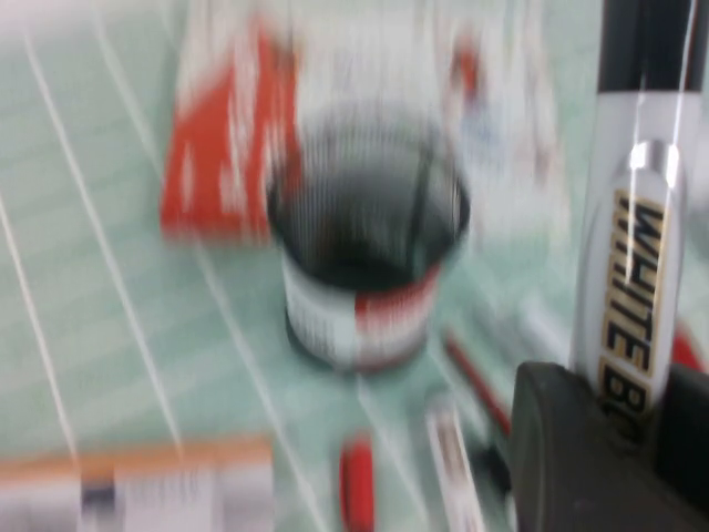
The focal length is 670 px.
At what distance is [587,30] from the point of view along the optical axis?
22.23 inches

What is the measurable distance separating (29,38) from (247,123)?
0.705 feet

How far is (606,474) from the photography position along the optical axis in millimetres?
77

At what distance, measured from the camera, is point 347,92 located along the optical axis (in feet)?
1.680

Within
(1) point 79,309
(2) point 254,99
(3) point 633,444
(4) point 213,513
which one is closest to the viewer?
(3) point 633,444

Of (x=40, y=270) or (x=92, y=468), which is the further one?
(x=40, y=270)

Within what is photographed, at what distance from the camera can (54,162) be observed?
483 mm

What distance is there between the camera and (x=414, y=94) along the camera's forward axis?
1.679 ft

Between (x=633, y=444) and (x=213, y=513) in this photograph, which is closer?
(x=633, y=444)

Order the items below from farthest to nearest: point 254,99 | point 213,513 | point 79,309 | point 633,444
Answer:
point 254,99, point 79,309, point 213,513, point 633,444

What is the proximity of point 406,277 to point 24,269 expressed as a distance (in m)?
0.254

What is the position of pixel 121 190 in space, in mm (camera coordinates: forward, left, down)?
(470, 163, -57)

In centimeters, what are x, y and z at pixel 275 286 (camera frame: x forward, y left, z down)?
(42.8, 5.2, 0.9)

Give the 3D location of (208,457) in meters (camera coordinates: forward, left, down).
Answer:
(0.351, 0.077, 0.096)

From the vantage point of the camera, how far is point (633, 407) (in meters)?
0.105

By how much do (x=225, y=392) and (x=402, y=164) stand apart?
0.164m

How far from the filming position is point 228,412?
380 millimetres

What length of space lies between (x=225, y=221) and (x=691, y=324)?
297mm

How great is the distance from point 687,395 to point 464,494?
10.10 inches

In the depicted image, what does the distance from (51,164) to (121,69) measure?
0.104m

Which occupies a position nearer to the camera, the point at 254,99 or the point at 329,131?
the point at 329,131

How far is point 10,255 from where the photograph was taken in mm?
440

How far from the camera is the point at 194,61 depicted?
0.525 meters
